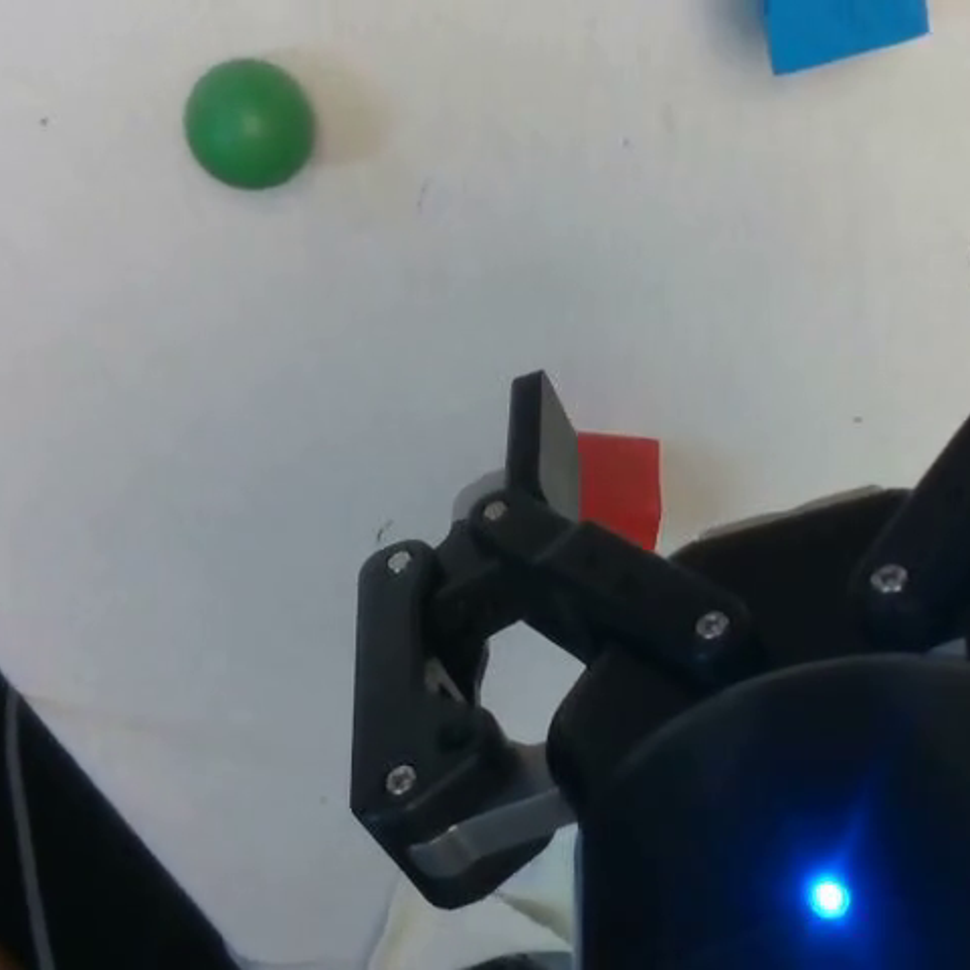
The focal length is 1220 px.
Input: Measure the straight-line distance from the red cube seen at (621,488) to the green ball seen at (249,122). Tell me briefly.
Output: Around 0.200 m, point to point.
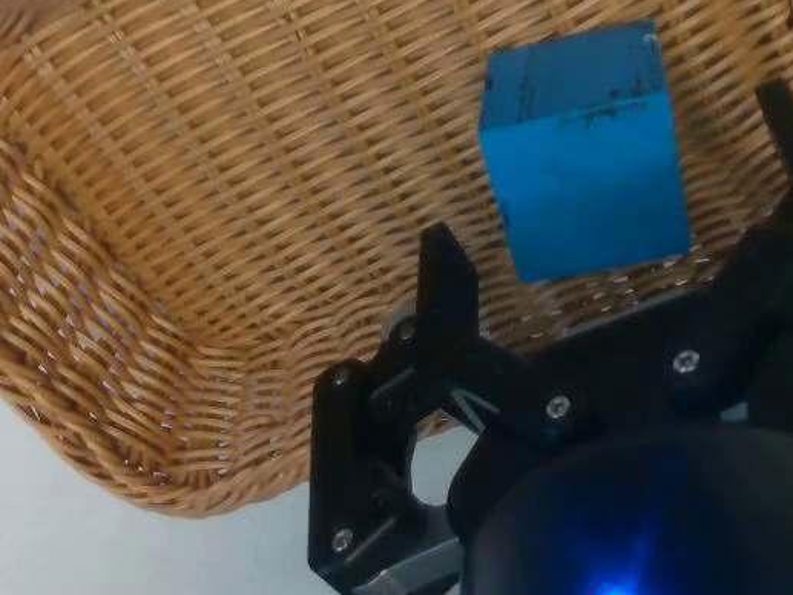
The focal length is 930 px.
Input: Measure the straight-line distance from the blue cube seen at (583,152) to the wicker basket seen at (232,227). Tell me briefly.
Output: Around 0.139 m, point to point.
